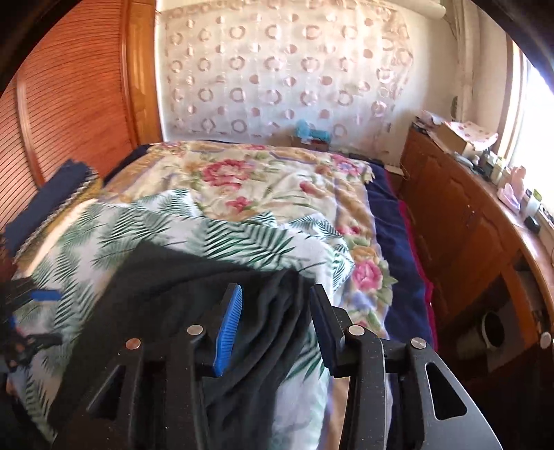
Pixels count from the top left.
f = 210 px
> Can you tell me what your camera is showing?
It shows a bed with patterned bedding and a dark garment or cloth lying on it, with black gripper fingers in front.
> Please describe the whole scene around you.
I'm looking over a bed covered in floral and leaf-patterned fabric, with a dark cloth spread on top. Behind it is a light curtain with rows of circles, and reddish-brown wooden furniture stands on both sides. Various small items sit on the wooden surface to the right, near a bright window.
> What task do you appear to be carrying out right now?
I seem to be handling a dark piece of cloth on a bed, perhaps to fold or straighten it.
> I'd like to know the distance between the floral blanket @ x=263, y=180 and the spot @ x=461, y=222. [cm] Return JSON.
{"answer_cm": 107.3}
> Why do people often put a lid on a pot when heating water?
A lid keeps heat and steam in, so the water boils sooner.
